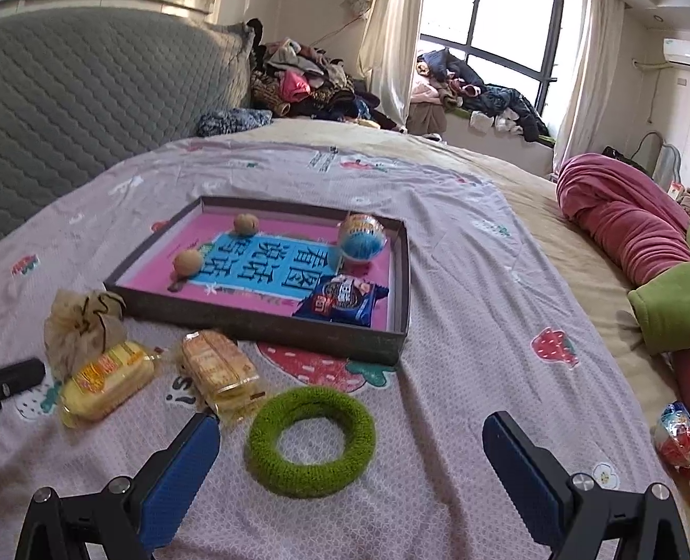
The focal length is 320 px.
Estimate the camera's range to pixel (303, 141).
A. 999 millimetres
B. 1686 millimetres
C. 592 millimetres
A.
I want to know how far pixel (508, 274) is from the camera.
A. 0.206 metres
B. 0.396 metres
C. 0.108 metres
B.
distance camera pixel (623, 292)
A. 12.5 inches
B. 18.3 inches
B.
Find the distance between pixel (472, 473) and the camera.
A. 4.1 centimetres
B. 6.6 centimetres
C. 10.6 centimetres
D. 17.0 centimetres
D.
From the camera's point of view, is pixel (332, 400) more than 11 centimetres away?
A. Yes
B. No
A.
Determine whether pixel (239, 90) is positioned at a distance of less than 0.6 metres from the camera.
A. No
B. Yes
A.
